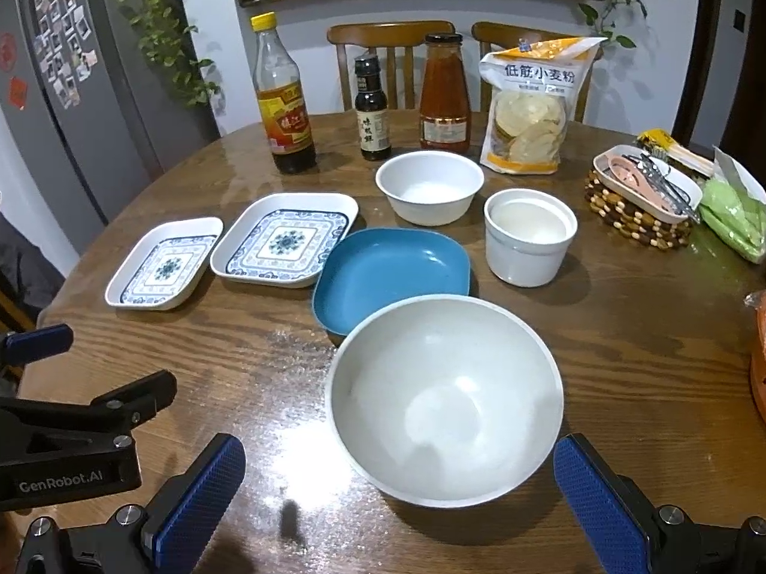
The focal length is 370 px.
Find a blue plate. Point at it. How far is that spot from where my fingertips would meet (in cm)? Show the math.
Where the fingertips would meet: pixel (402, 430), depth: about 12.9 cm
Blue plate: pixel (374, 269), depth: about 34.7 cm
Forward = object depth - fingertip depth = 34.7 - 12.9 = 21.8 cm
Right of the fingertips: about -2.5 cm
Down from the fingertips: about -9.3 cm
Total distance = sqrt(forward^2 + right^2 + down^2) = sqrt(21.8^2 + (-2.5)^2 + (-9.3)^2) = 23.8 cm
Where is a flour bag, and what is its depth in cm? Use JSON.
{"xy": [538, 82], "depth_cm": 36.3}
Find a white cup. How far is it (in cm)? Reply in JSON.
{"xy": [530, 228], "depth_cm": 33.9}
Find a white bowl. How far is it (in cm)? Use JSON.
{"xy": [444, 393], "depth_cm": 26.5}
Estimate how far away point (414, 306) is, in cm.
25.3
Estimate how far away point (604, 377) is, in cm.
26.9
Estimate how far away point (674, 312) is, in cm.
30.4
